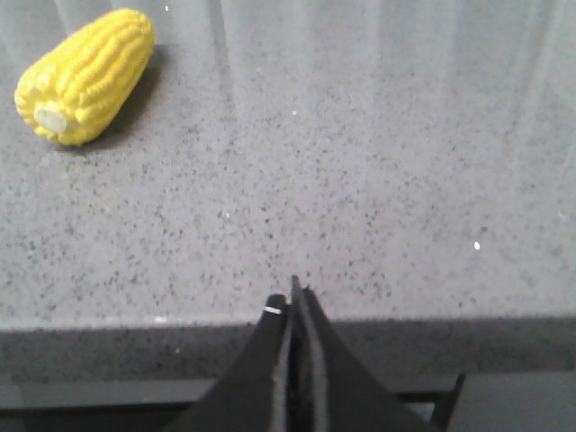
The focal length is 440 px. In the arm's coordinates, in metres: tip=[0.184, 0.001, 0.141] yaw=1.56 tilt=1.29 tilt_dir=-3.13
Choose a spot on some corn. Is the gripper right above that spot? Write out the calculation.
Corn: pixel (70, 94)
Where the gripper would land: (306, 404)
Error right in the image: about -0.121 m
Error up in the image: about 0.157 m
Image right, in the arm's axes = (cos(yaw), sin(yaw)) = (cos(1.56), sin(1.56)) = (0.011, 1.000)
Image up, in the arm's axes = (-sin(yaw), cos(yaw)) = (-1.000, 0.011)
Move = error right * image right + error up * image up = -0.121 * (0.011, 1.000) + 0.157 * (-1.000, 0.011) = (-0.158, -0.119) m
New position = tip + move = (0.184, 0.001) + (-0.158, -0.119) = (0.026, -0.118) m
Distance to move = sqrt((-0.158)^2 + (-0.119)^2) = 0.198 m
Lined up (within 0.02 m)? 0.198 >= 0.02, so no
